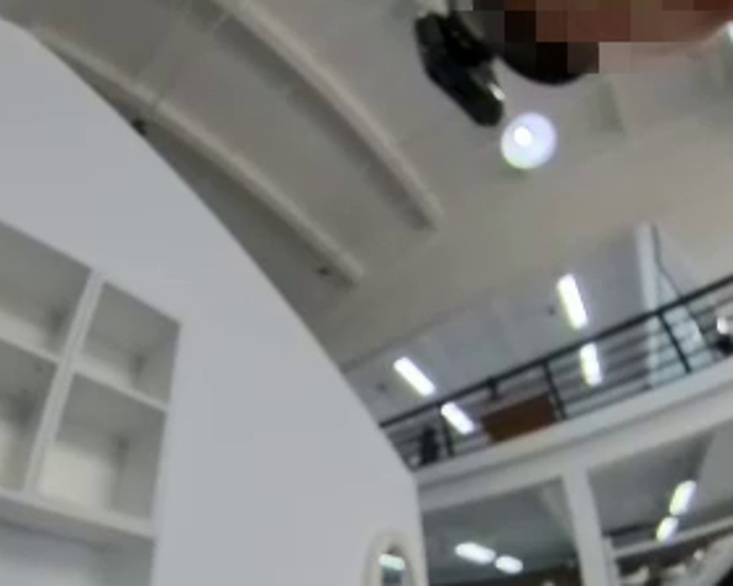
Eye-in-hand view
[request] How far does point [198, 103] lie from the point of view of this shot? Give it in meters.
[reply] Estimated at 4.672 m.
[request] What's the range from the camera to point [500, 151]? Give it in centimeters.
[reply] I'd say 592.0 cm.
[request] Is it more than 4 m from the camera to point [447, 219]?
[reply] Yes
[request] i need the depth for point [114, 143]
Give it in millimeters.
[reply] Depth: 1678 mm.
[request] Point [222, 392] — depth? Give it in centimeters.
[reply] It's 134.5 cm away.
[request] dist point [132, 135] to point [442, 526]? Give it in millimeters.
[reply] About 5183 mm.
